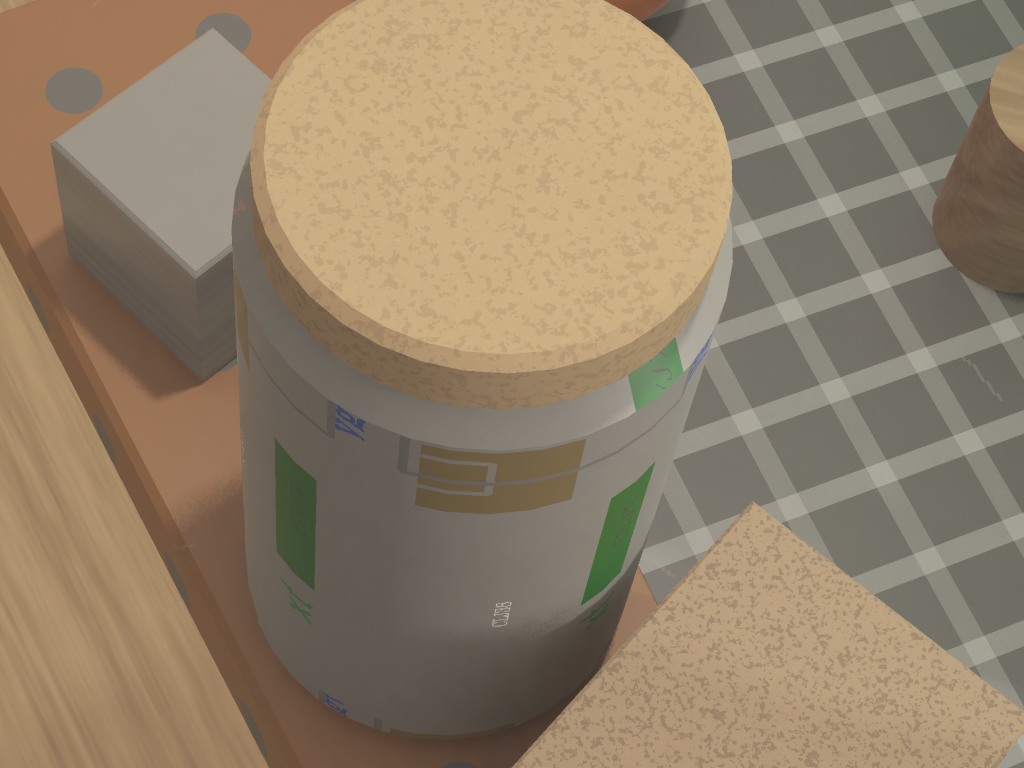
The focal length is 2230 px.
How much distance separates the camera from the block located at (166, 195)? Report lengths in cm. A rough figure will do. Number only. 45
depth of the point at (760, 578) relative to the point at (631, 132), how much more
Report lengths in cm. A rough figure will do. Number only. 7
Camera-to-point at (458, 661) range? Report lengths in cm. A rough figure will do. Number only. 41
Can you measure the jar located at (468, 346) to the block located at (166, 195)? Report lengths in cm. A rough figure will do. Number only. 15
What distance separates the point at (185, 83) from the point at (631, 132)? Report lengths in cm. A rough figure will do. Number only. 16
